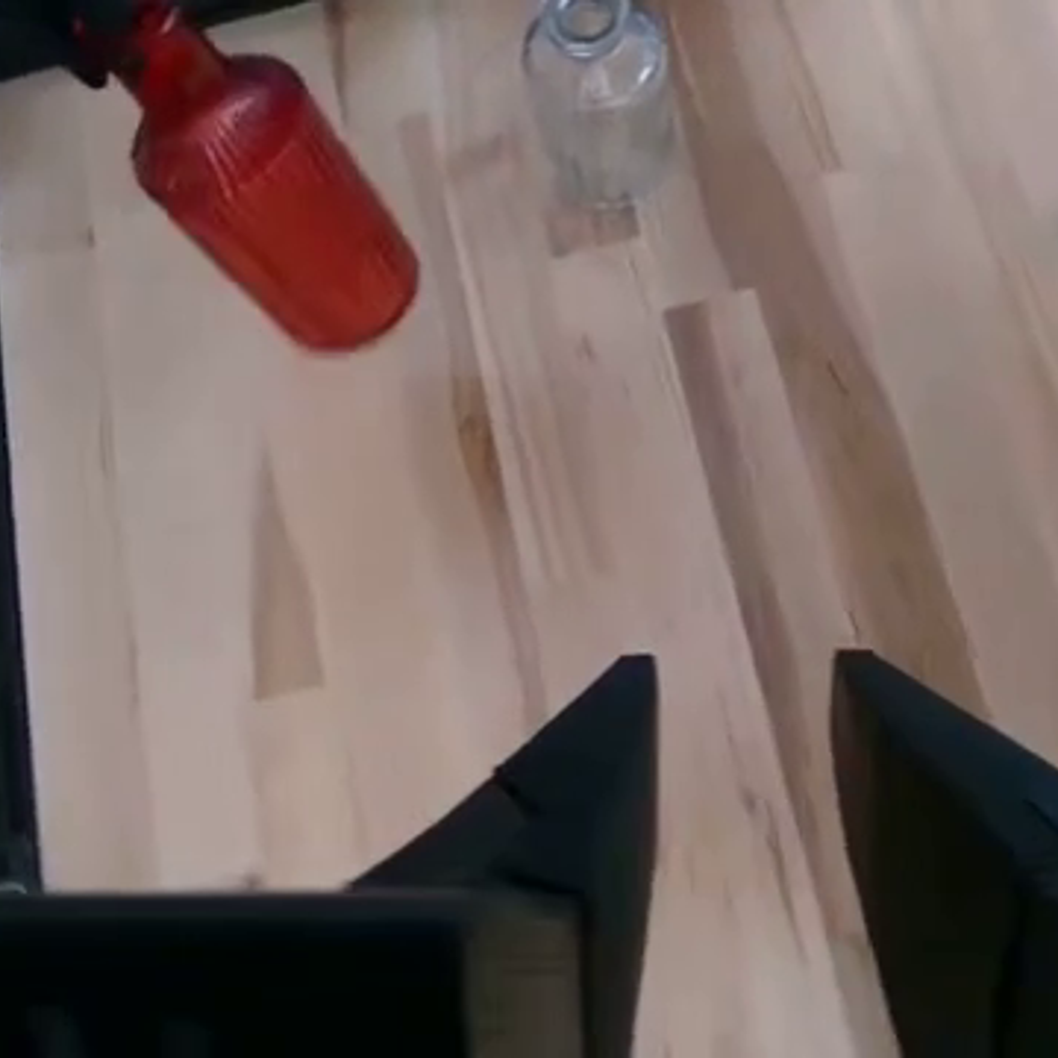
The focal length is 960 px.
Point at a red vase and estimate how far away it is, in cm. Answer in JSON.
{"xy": [248, 171], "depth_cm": 28.5}
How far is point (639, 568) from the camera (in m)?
0.41
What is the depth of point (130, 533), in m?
0.43
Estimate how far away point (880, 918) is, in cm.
8.5
